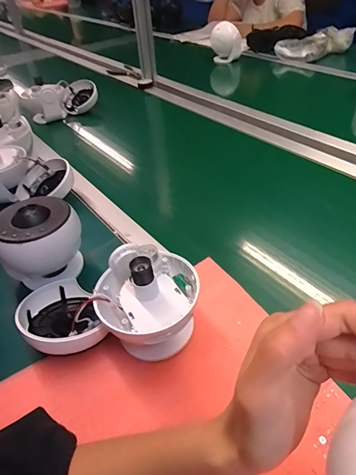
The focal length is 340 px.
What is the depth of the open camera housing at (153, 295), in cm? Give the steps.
Edge pixels: (146, 244), (146, 361)
True size ~ 13.5 cm
Size in the image = 361 - 244 = 117 px
Distance from the camera = focal length * true size / size in the image = 340 * 13.5 / 117 = 39.2 cm
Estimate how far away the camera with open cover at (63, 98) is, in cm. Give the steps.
Edge pixels: (19, 97), (98, 97)
True size ~ 23.2 cm
Size in the image = 98 - 19 = 79 px
Distance from the camera = focal length * true size / size in the image = 340 * 23.2 / 79 = 99.8 cm
